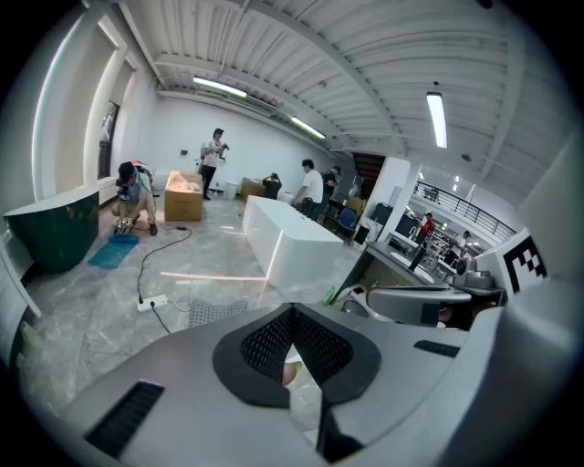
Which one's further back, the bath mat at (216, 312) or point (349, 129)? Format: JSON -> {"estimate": "point (349, 129)"}
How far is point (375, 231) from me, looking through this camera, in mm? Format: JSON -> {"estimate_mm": 3009}
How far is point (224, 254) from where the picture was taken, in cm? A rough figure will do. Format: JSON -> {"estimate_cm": 155}
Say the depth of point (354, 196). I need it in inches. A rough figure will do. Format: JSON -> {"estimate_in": 174}
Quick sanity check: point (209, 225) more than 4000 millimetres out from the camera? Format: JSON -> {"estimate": false}
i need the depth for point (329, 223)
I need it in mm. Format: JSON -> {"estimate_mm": 4129}
